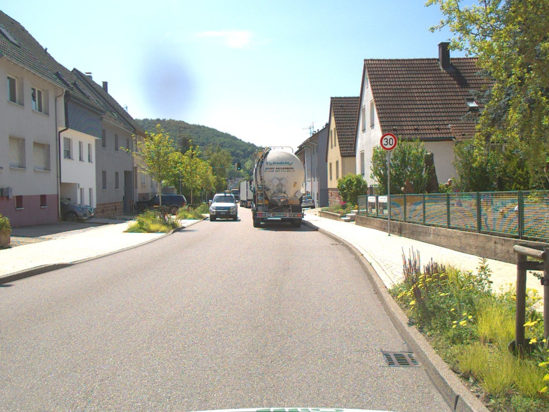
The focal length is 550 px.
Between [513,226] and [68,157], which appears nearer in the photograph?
[513,226]

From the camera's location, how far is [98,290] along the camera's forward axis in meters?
9.06

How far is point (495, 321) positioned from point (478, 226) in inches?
320

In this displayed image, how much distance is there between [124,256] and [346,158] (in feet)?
108

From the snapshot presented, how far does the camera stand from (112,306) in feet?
25.4

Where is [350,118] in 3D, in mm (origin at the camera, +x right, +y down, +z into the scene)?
(6453, -7115, 47202)

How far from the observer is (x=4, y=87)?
23466 mm

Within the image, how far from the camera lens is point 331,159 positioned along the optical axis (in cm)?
5034

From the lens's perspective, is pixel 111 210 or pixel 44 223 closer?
pixel 44 223

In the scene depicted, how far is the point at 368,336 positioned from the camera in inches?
246

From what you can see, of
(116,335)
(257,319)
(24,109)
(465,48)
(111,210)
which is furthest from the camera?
(111,210)

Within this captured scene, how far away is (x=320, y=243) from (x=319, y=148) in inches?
1679

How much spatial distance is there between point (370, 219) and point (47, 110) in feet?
57.1

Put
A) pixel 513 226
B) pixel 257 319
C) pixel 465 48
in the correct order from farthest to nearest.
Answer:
pixel 513 226
pixel 257 319
pixel 465 48

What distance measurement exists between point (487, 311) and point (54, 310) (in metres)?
5.43

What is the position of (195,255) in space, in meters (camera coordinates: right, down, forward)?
(-2.07, 1.23, 14.46)

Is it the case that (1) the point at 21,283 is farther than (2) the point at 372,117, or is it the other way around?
(2) the point at 372,117

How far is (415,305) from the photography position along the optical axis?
21.1 feet

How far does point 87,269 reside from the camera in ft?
38.2

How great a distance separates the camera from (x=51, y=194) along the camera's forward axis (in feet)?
94.5

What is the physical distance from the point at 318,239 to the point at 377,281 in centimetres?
1051

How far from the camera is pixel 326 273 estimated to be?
37.0ft

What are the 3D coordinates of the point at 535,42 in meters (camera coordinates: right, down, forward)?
(2.01, -1.20, 4.27)
